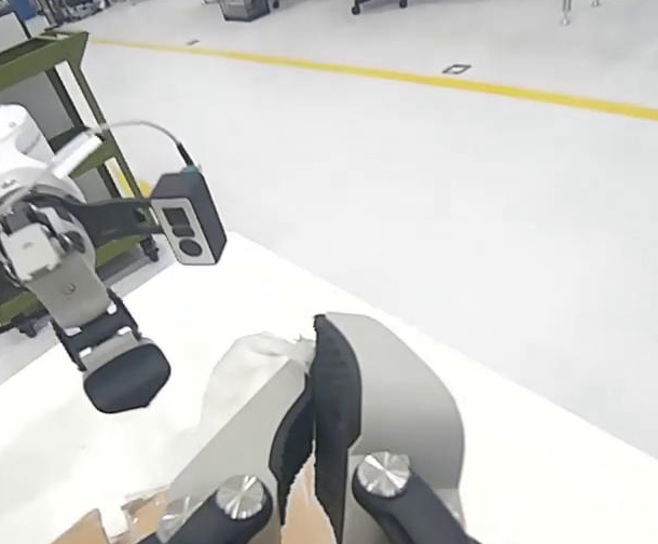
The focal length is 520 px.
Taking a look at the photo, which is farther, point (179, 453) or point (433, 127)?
point (433, 127)

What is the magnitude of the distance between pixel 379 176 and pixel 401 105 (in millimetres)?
618

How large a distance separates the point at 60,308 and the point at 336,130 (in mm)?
2261

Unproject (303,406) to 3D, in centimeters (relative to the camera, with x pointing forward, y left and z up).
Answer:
(10.7, 0.7, -2.9)

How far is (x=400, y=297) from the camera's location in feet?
5.01

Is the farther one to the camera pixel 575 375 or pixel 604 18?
pixel 604 18

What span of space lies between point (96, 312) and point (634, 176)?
184.2 cm

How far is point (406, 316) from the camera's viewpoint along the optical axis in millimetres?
1465

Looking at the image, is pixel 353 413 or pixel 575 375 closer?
pixel 353 413

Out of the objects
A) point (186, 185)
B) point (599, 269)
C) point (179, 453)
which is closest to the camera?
point (186, 185)

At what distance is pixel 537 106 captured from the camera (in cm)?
226.1

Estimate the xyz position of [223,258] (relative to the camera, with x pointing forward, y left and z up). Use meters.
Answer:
(0.750, 0.158, 0.012)

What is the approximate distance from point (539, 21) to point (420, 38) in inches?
26.09

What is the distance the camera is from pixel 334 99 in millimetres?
2772

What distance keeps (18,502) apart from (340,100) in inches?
98.53

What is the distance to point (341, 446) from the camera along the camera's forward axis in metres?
0.10

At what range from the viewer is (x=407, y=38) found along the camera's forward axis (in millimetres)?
3244

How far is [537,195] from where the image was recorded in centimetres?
177.2

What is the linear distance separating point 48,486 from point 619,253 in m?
1.50

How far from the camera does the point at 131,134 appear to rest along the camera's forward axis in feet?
9.94

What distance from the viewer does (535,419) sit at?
44.4cm

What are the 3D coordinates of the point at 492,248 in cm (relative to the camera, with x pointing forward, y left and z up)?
(160.6, -48.3, 5.8)

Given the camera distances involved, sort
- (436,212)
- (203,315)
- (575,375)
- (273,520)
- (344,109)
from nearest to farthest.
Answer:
(273,520)
(203,315)
(575,375)
(436,212)
(344,109)
